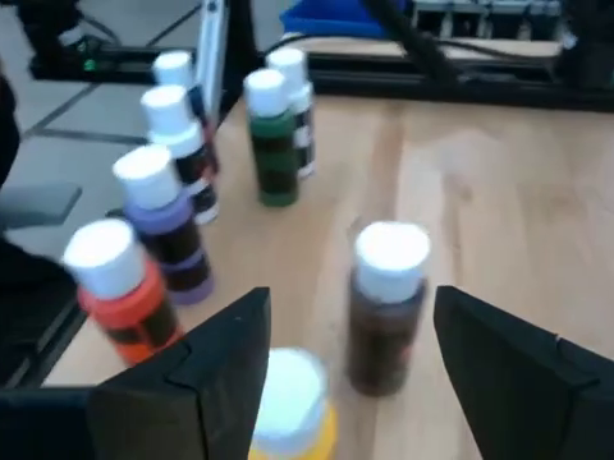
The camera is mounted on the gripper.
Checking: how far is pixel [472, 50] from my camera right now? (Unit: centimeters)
51.2 cm
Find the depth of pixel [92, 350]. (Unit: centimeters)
24.3 cm
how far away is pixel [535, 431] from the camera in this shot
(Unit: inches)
2.6 in
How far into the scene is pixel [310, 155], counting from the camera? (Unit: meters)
0.341 m
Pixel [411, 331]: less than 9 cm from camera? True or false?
false
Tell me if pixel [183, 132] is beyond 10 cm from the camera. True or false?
true
